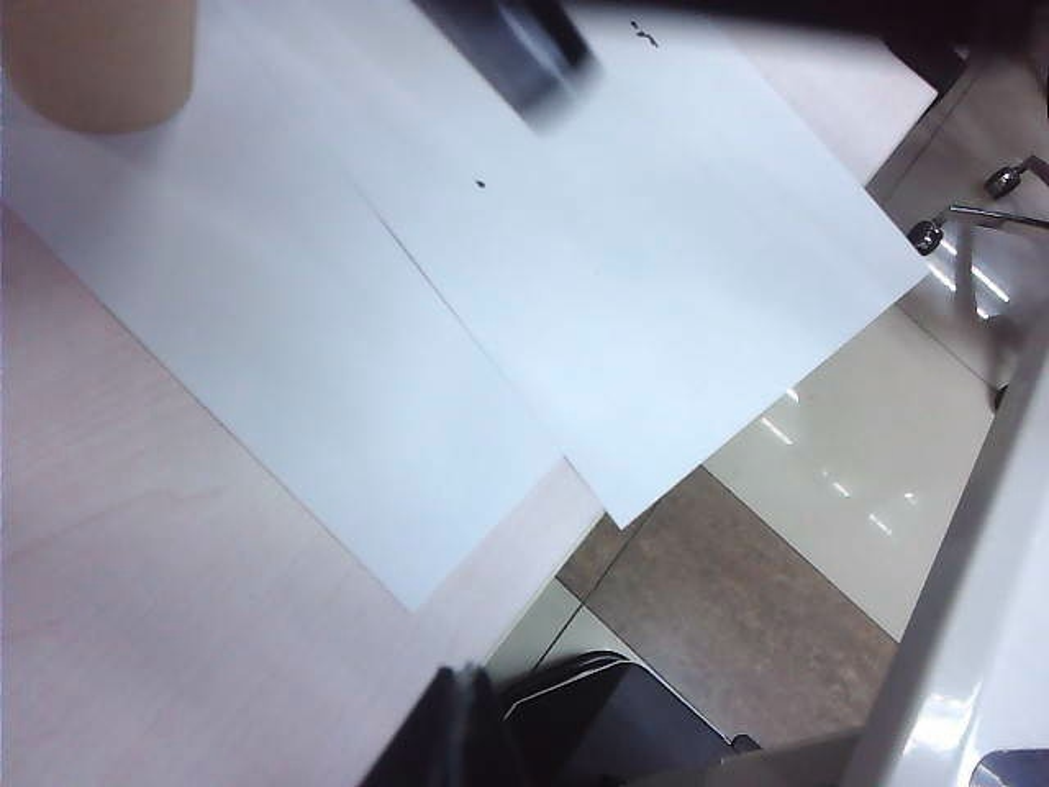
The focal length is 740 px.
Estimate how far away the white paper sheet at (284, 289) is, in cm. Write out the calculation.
Real size ≈ 16.4 cm
Endpoints: (139, 133), (499, 521)
Size in pixels = √((499 − 139)² + (521 − 133)²) = 529 px
Depth = focal length × real size ÷ size in pixels = 740 × 16.4 ÷ 529 = 22.9 cm
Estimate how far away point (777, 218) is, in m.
0.317
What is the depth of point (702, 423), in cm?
25.8
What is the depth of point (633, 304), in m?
0.271
